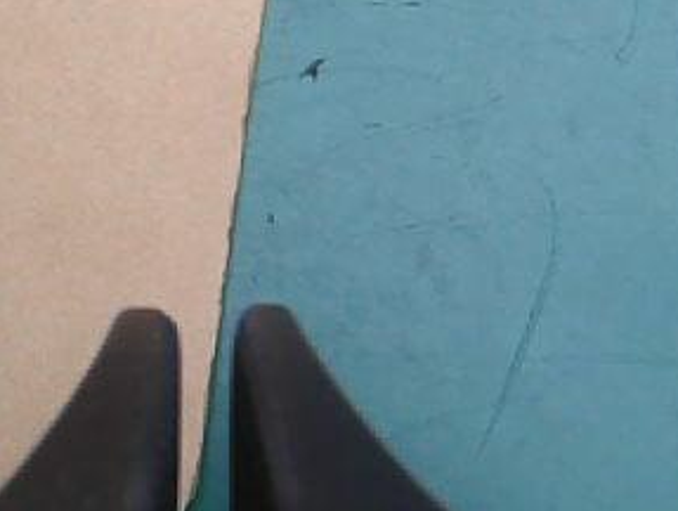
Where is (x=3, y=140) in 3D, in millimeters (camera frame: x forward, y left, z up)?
(230, 67, 22)

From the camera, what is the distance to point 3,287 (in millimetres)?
226

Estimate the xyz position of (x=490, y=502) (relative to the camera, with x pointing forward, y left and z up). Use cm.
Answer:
(22.8, -2.7, -4.4)

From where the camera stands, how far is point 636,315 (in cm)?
23.6

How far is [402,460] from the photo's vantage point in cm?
22.8

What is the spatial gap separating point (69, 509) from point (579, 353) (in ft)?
0.536

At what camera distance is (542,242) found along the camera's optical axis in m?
0.236

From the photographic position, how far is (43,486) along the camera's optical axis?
86 mm

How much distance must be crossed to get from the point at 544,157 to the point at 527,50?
0.073ft

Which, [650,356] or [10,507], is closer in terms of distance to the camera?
[10,507]

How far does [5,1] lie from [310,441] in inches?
6.63

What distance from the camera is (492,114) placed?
23.9cm

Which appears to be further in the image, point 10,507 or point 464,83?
point 464,83

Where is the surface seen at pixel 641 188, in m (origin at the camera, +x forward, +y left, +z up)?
(0.239, -0.058, 0.014)

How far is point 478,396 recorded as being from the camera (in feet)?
0.757

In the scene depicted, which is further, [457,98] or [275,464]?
[457,98]

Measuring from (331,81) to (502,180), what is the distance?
3.9cm

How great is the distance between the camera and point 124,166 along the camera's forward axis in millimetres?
231

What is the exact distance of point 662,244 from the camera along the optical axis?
0.781 feet

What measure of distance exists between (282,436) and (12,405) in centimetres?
14.1

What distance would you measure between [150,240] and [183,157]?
0.018 metres
